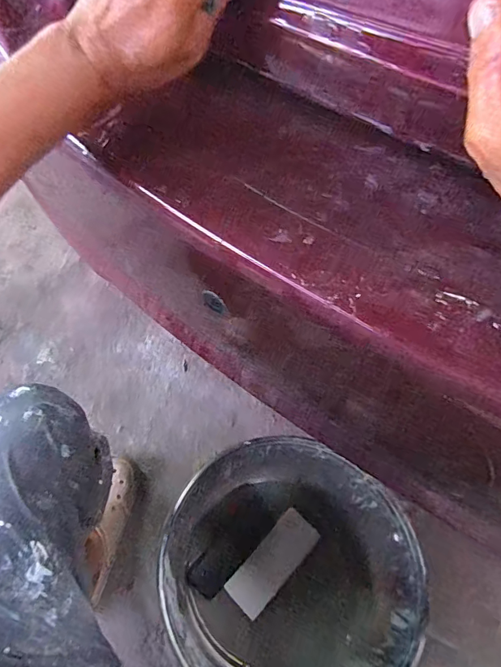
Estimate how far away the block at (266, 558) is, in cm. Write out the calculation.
Edges: (307, 521), (236, 605)
Physical size ≈ 17.3 cm
Size in the image = √((307 − 236)² + (605 − 521)²) = 110 px
Focal length ≈ 440 px
Distance = focal length × physical size ÷ size in the image = 440 × 17.3 ÷ 110 = 69.2 cm
